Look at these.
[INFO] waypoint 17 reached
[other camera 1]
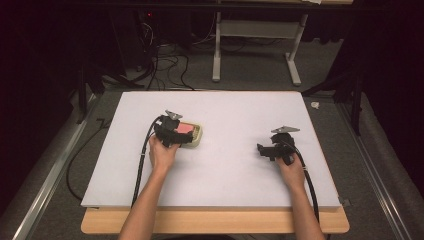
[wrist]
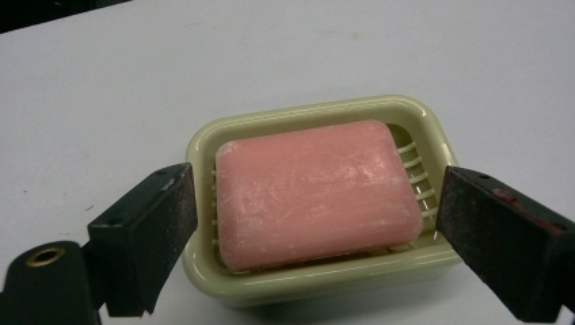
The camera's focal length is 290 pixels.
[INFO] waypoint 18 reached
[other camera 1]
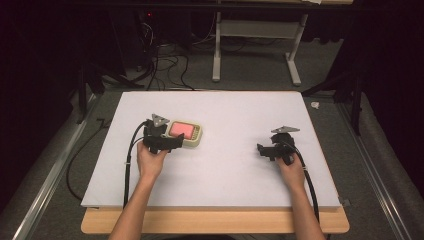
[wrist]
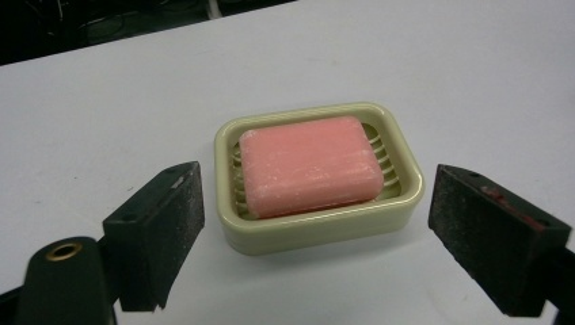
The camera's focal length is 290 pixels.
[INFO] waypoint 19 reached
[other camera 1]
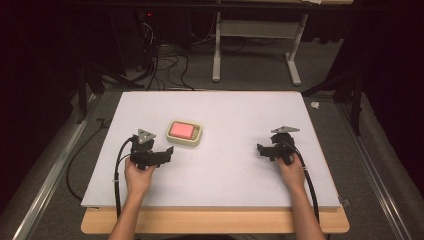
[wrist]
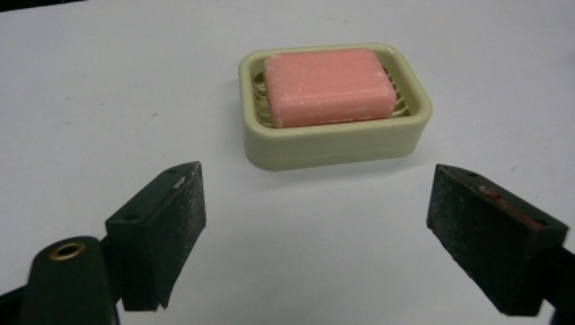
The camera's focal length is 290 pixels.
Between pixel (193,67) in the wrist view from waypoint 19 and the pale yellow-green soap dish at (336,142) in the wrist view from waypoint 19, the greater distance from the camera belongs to pixel (193,67) in the wrist view from waypoint 19.
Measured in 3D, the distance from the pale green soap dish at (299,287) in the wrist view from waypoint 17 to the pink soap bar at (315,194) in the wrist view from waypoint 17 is 3.6 centimeters.
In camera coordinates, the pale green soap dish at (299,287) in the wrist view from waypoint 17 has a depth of 11.0 centimeters.
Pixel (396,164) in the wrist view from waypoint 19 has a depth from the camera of 19.9 centimeters.
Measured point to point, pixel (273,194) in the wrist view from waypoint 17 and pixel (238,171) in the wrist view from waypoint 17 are 1.7 centimeters apart.
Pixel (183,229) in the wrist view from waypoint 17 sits 8.5 centimeters from the camera.
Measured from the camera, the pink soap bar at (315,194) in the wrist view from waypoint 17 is 11.2 centimeters away.
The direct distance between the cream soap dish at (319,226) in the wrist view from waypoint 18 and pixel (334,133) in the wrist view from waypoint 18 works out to 5.5 centimeters.
